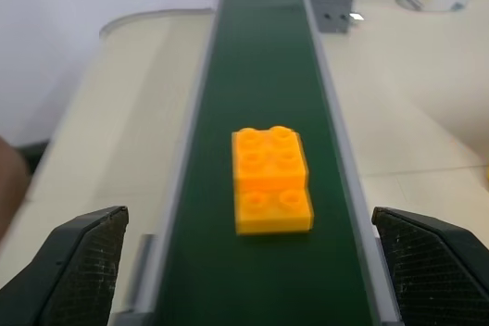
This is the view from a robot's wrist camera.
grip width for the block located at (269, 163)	1.1 inches.
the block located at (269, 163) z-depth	5.6 inches.
